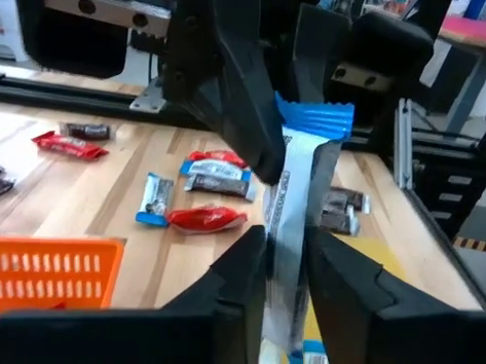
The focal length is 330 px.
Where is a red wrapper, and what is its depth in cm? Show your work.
Position in the image: (51, 142)
Edges: (36, 136), (103, 154)
Apparent size = √((103 - 36)² + (154 - 136)²) = 69 px
Physical size ≈ 9.5 cm
Distance = focal length × physical size / apparent size = 330 × 9.5 / 69 = 45.4 cm
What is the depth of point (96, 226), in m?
0.34
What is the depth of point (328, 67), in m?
0.15
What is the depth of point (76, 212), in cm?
35.6
